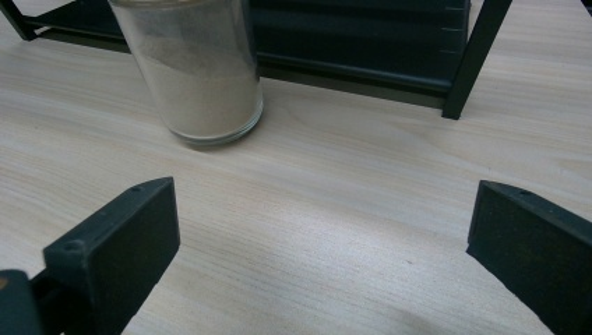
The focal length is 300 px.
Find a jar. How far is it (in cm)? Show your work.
Location: (191, 69)
Opposite edges: (143, 76), (253, 56)
Apparent size = sqrt((253 - 143)^2 + (76 - 56)^2) = 112 px
True size ≈ 7.8 cm
Distance = focal length * true size / apparent size = 300 * 7.8 / 112 = 20.9 cm
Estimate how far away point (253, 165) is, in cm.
23.7
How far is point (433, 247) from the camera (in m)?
0.18
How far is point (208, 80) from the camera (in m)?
0.21
